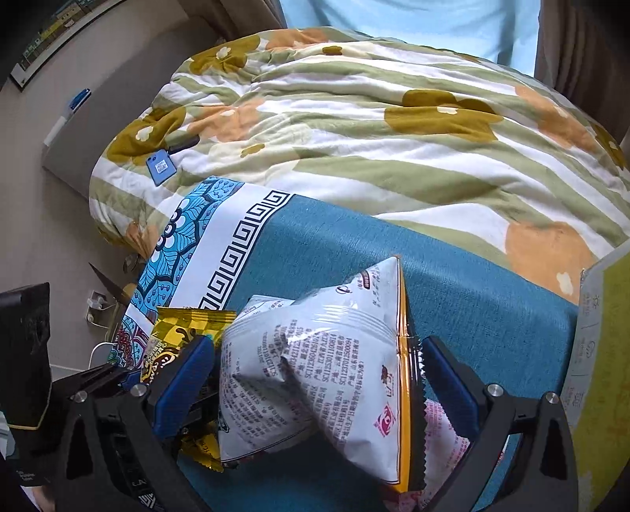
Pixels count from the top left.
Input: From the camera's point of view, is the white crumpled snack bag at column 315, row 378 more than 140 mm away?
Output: No
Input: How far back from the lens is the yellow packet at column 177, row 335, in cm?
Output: Estimated at 11.9 cm.
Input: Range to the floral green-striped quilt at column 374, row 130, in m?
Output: 0.407 m from the camera.
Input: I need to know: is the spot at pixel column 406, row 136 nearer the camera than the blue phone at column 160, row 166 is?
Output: Yes
